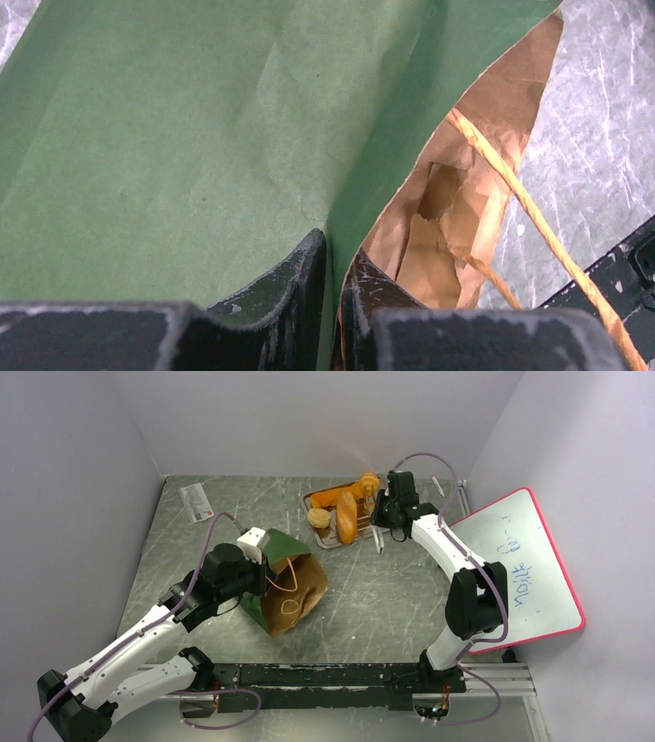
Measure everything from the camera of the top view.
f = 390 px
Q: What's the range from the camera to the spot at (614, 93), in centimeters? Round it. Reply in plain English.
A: Along the camera's viewing axis, the spot at (614, 93) is 43 cm out.
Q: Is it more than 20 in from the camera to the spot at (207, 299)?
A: no
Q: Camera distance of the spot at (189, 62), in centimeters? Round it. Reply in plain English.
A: The spot at (189, 62) appears at a camera distance of 25 cm.
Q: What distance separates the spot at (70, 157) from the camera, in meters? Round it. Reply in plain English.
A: The spot at (70, 157) lies at roughly 0.24 m from the camera.
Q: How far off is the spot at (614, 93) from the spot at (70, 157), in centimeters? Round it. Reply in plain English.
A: The 3D distance between the spot at (70, 157) and the spot at (614, 93) comes to 53 cm.
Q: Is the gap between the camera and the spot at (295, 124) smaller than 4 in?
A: no
